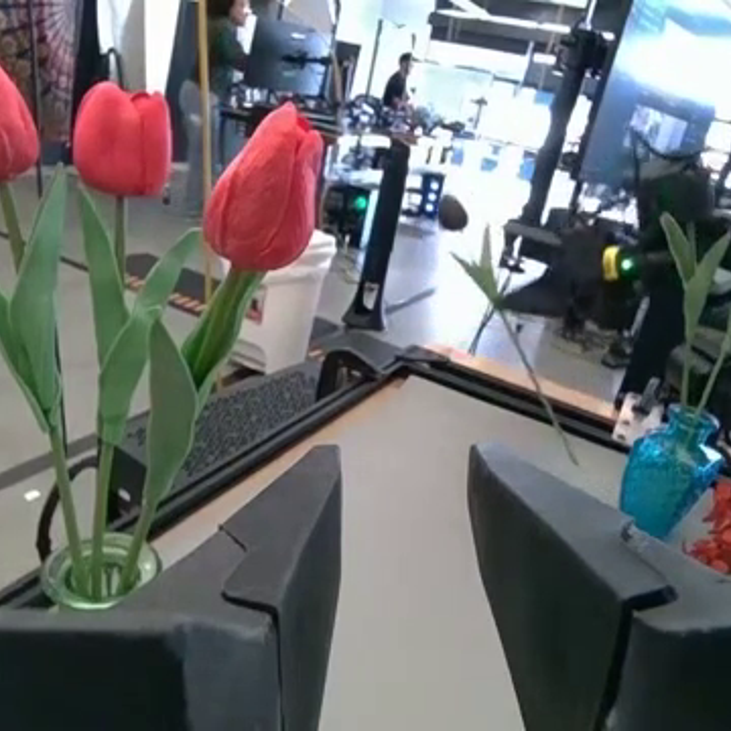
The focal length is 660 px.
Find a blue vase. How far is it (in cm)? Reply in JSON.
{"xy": [673, 468], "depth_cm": 59.8}
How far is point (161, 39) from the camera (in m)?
4.107
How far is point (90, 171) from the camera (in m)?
0.273
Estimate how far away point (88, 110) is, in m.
0.265
